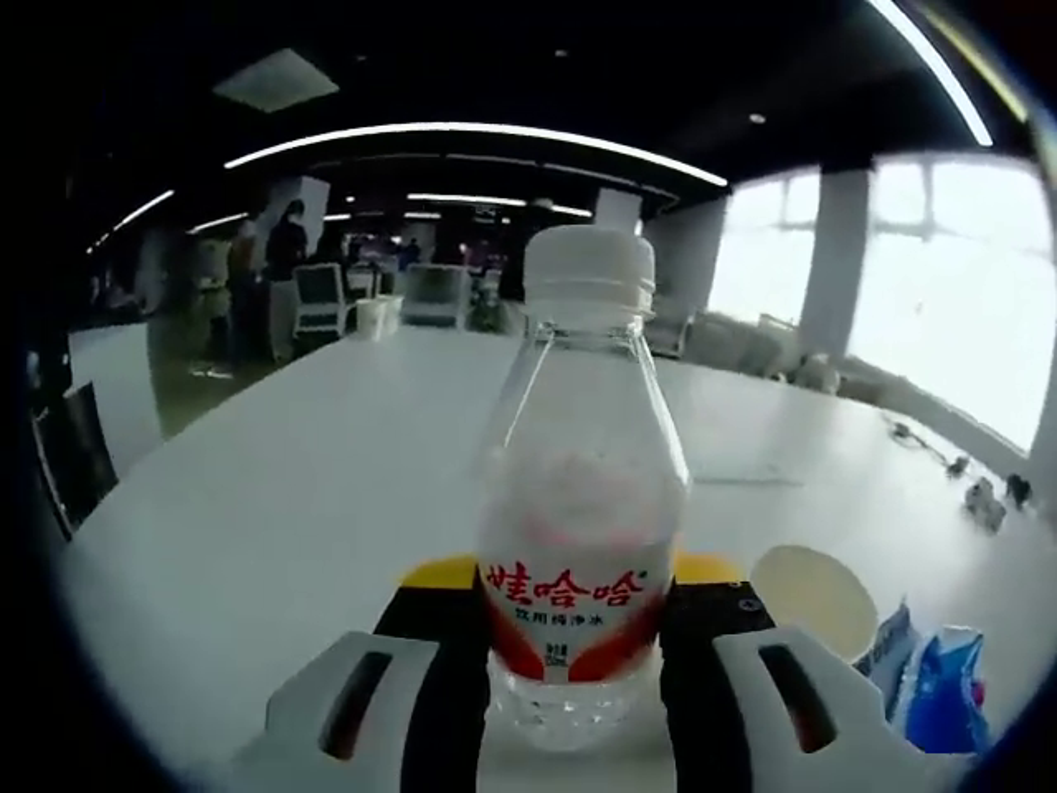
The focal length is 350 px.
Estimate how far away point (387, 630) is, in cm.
6.2
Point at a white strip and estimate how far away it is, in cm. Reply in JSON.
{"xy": [417, 124], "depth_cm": 260.5}
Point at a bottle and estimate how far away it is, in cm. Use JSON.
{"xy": [585, 474], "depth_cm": 6.9}
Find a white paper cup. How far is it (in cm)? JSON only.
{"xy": [805, 587], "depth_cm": 11.5}
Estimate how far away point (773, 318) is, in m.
1.905
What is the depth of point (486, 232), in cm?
280.2
